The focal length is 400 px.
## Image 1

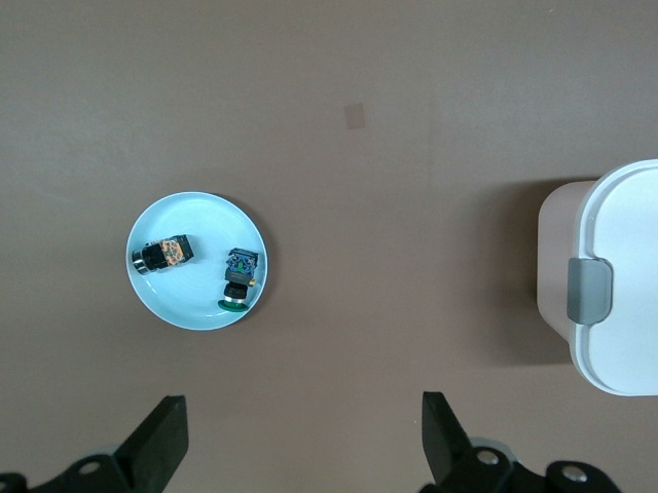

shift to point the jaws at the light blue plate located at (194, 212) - Left: 0.170 metres and up: 0.080 metres
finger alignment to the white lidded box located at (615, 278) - Right: 0.279 metres and up: 0.018 metres
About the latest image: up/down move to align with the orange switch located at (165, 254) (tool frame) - Up: 0.028 metres
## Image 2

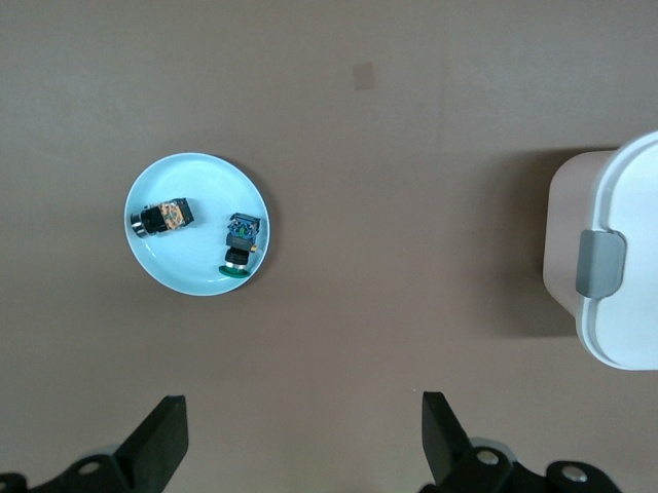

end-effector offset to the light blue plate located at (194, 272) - Left: 0.175 metres, up: 0.001 metres and forward: 0.371 metres
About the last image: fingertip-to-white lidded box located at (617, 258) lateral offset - Right: 0.274 metres
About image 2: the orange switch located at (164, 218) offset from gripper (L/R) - Left: 0.198 metres
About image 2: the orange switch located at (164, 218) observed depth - 0.490 metres
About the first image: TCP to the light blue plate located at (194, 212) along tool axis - 0.365 metres
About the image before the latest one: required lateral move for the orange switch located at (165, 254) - Left
